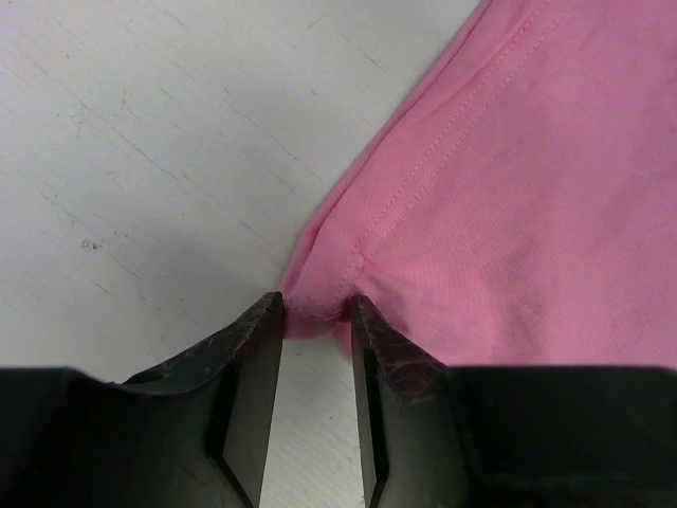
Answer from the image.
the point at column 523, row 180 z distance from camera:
147 mm
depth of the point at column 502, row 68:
140 mm
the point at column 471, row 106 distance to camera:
143 mm
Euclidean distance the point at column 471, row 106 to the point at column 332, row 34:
54 mm
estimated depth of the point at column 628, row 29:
137 mm
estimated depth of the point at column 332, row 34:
144 mm
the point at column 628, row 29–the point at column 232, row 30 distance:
135 mm
